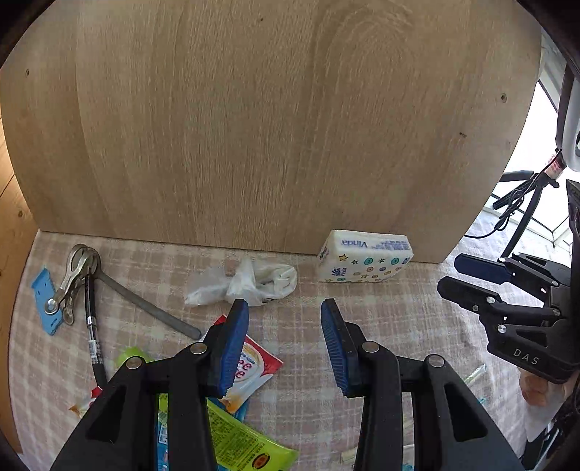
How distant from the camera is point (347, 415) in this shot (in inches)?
4.87

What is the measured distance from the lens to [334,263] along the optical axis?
16.2cm

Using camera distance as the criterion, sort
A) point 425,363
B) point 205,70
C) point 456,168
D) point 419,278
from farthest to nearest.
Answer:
point 419,278
point 456,168
point 205,70
point 425,363

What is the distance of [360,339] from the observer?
0.266 ft

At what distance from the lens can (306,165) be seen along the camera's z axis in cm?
14.9

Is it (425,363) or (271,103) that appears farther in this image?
(271,103)

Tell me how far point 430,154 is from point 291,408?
8.41 inches

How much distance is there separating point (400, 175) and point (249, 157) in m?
0.113

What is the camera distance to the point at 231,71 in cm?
10.0

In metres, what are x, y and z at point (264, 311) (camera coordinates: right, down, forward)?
(-0.020, 0.058, 0.163)

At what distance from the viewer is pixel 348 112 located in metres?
0.122

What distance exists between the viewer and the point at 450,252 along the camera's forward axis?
0.733 feet

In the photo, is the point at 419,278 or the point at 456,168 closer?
the point at 456,168

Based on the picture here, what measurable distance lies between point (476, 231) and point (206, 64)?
391 mm

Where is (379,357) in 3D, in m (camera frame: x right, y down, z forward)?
(0.033, 0.044, 0.068)

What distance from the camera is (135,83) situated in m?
0.093

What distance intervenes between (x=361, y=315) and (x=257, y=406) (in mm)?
109

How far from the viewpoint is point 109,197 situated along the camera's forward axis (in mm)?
150

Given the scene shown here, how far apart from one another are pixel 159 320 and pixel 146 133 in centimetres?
13.8

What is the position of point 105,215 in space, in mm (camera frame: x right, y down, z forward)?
(-178, -22, 163)

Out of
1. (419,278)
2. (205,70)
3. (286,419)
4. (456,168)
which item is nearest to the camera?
(205,70)

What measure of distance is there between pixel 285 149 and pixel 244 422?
7.46 inches

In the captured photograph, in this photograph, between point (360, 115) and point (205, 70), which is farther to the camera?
point (360, 115)
